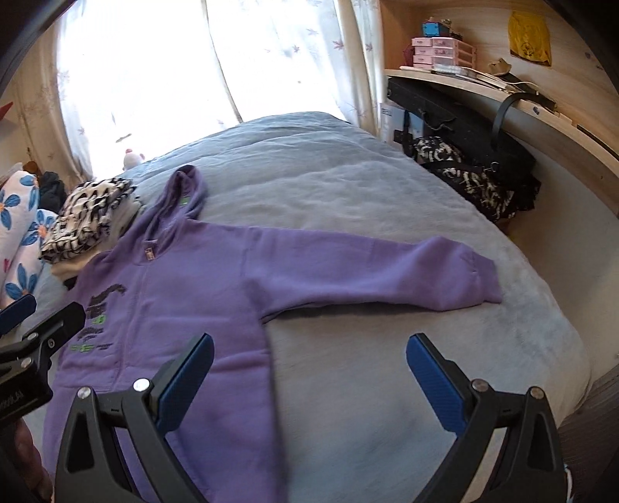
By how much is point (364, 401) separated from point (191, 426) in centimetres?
19.3

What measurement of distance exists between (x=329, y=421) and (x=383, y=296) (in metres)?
0.152

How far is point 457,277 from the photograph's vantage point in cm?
29.2

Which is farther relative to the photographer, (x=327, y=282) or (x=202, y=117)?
(x=202, y=117)

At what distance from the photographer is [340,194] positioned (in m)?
0.494

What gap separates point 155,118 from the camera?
93.5 cm

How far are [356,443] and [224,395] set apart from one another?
0.152 meters

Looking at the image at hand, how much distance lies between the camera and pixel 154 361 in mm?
259

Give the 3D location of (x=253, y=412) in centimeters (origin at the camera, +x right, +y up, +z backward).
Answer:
(-6.0, -15.3, -20.8)

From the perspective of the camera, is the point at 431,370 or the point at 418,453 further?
the point at 418,453

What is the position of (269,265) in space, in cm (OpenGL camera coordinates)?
(-6.4, 0.2, -36.5)

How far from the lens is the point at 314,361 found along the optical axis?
25.7cm

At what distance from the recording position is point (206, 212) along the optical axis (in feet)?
1.676

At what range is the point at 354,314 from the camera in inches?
11.52

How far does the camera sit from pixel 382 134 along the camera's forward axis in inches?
46.48

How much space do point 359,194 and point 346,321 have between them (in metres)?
0.307

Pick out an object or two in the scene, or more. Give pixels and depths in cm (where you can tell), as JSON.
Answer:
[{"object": "purple zip hoodie", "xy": [182, 294], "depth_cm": 34.2}, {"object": "grey bedspread", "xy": [348, 201], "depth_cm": 47.3}, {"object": "folded black-and-white patterned garment", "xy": [85, 217]}]

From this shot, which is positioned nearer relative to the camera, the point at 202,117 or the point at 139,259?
the point at 139,259
